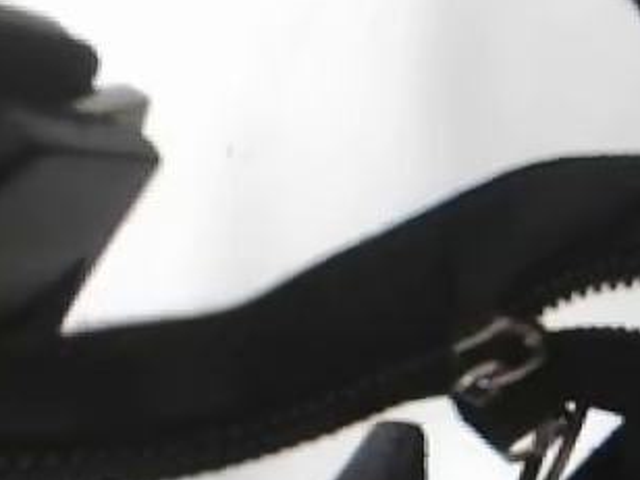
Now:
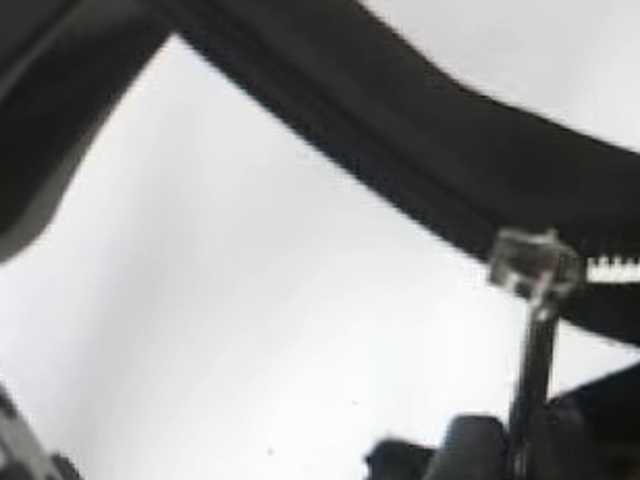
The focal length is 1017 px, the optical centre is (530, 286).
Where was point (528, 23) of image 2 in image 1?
[568, 39]
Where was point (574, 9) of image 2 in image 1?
[614, 14]
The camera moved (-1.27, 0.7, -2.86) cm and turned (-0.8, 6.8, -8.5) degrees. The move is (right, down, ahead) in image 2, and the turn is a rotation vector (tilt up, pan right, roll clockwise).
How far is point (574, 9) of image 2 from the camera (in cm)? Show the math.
Same point in image 1: (614, 14)
Lens distortion: small
With the camera's turn undone = (614, 14) rotated by (0.8, -6.8, 8.5) degrees = (534, 7)
Disparity in x = 534 - 574 = -40 px
Pixels from centre = 534 - 530 = 4 px
Depth = (focal length * move right - pixels from centre * move ahead) / disparity = (1017 * (-1.27) - 4 * (-2.86)) / (-40) = (-1291.59 - (-11.44)) / (-40) = -1280.15 / (-40) = 32.0 cm
